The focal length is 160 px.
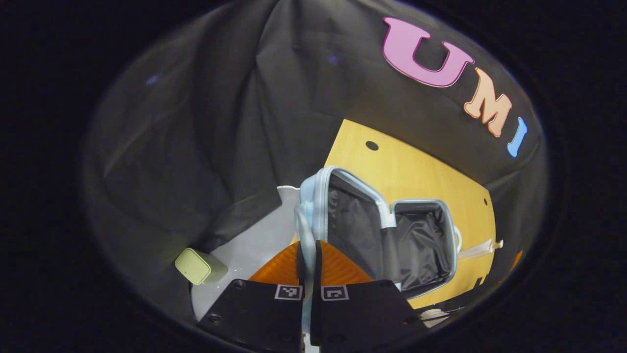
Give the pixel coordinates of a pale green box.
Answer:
[195,266]

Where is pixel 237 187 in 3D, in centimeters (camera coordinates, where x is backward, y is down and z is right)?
(-72.0, 3.9, -38.3)

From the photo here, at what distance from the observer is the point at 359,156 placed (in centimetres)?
52.0

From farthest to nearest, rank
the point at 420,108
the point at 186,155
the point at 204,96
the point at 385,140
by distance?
the point at 385,140 > the point at 420,108 > the point at 186,155 > the point at 204,96

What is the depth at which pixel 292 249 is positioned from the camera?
0.394 feet

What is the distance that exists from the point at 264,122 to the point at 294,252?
67.1 cm

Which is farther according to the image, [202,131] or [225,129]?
[225,129]

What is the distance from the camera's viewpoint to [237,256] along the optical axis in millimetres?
814

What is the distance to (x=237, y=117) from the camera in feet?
1.63

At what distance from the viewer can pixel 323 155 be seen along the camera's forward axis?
87.1cm

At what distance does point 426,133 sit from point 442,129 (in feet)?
0.27

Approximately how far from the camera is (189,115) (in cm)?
30.2

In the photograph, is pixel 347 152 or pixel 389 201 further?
pixel 347 152

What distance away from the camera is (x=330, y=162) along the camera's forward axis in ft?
1.59

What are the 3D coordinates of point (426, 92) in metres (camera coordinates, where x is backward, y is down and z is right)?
(-0.359, -0.350, 0.397)

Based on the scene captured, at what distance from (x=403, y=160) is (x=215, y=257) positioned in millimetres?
1218

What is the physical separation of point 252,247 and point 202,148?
76.4cm

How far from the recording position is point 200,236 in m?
0.59
